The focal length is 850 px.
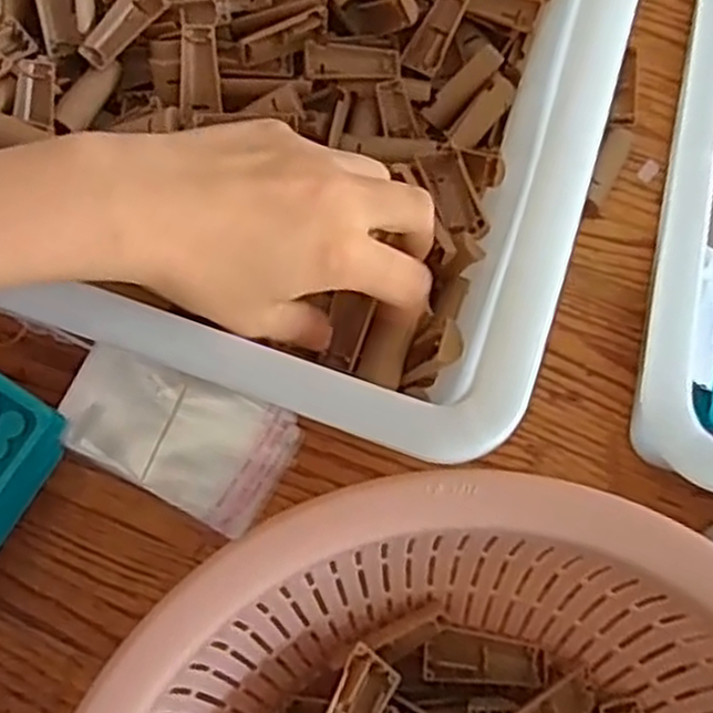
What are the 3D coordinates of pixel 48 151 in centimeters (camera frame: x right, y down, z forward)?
(-10.0, -6.7, 26.3)

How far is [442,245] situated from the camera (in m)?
0.38

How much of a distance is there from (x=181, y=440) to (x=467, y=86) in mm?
232

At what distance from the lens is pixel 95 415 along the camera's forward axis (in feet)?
1.34

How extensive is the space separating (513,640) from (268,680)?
4.04 inches

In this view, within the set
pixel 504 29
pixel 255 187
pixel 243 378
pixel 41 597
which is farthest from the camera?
pixel 504 29

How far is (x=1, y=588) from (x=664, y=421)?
29.6 cm

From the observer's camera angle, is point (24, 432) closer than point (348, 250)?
No

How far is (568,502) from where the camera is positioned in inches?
11.82

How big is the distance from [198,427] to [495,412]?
16.8 cm

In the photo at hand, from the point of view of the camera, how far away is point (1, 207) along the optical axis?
0.25 metres

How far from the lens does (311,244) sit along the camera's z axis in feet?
0.95

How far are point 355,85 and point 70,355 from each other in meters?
0.20

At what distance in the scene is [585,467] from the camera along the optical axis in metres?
0.42

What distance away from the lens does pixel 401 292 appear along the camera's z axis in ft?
1.02

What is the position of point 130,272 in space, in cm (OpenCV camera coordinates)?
(-7.4, -2.8, 27.1)

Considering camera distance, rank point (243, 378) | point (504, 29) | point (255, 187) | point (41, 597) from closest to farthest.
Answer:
point (255, 187), point (243, 378), point (41, 597), point (504, 29)

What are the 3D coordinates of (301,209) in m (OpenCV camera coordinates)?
(-0.019, -0.052, 0.289)

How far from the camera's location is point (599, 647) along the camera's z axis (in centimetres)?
36.6

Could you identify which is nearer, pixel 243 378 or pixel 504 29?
pixel 243 378

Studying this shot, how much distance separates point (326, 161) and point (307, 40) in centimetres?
15.2

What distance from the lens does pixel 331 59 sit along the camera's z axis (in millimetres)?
430
